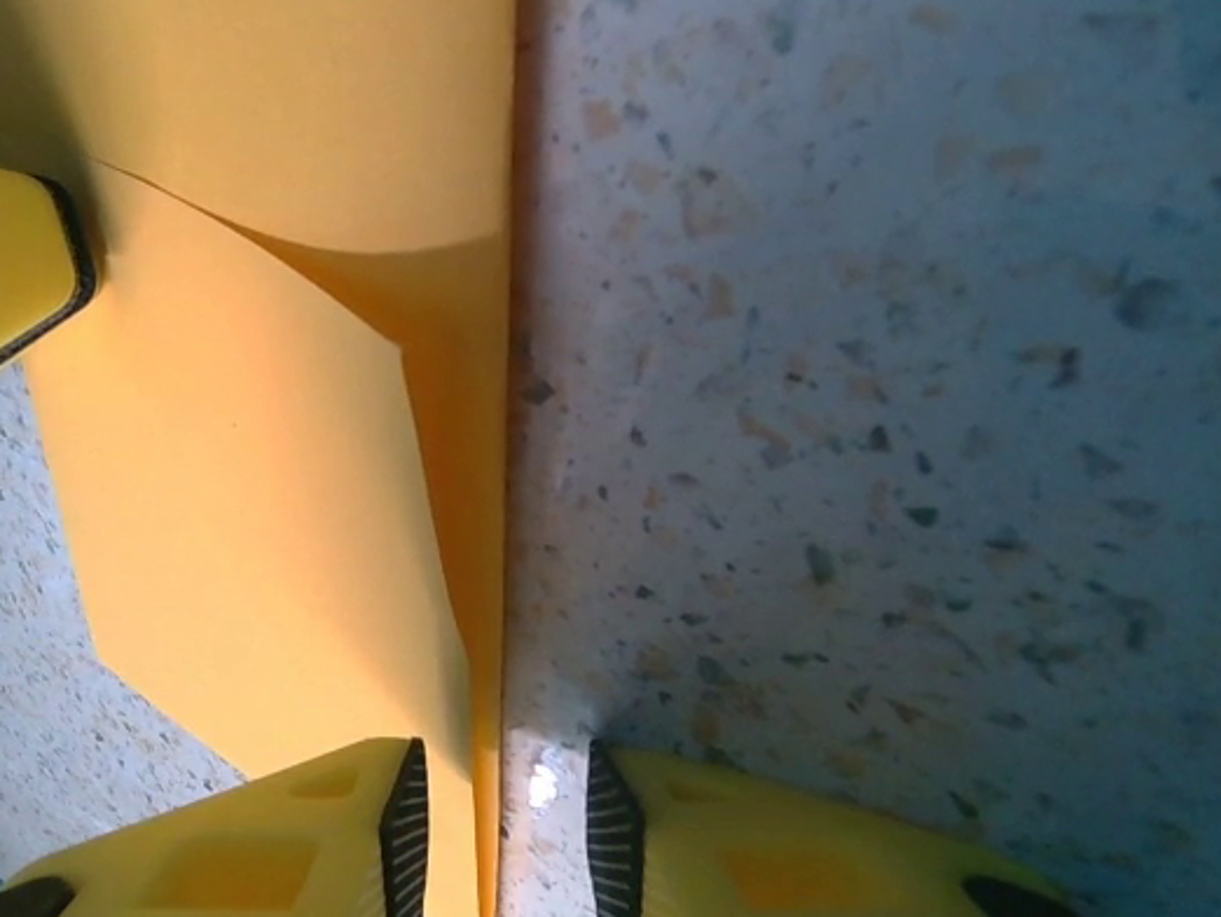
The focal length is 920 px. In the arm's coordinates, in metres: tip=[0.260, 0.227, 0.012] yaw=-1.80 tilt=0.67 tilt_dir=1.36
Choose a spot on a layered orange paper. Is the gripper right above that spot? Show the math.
Layered orange paper: at (256, 64)
Spot straight below the gripper: (544, 748)
Error right in the image: about -0.031 m
Error up in the image: about 0.066 m
Image right, in the arm's axes = (cos(yaw), sin(yaw)) = (cos(-1.80), sin(-1.80)) = (-0.227, -0.974)
Image up, in the arm's axes = (-sin(yaw), cos(yaw)) = (0.974, -0.227)
Move = error right * image right + error up * image up = -0.031 * (-0.227, -0.974) + 0.066 * (0.974, -0.227) = (0.071, 0.015) m
New position = tip + move = (0.260, 0.227) + (0.071, 0.015) = (0.331, 0.242) m
Length of the move = sqrt(0.071^2 + 0.015^2) = 0.073 m
Lined up (within 0.02 m)? 0.073 >= 0.02, so no
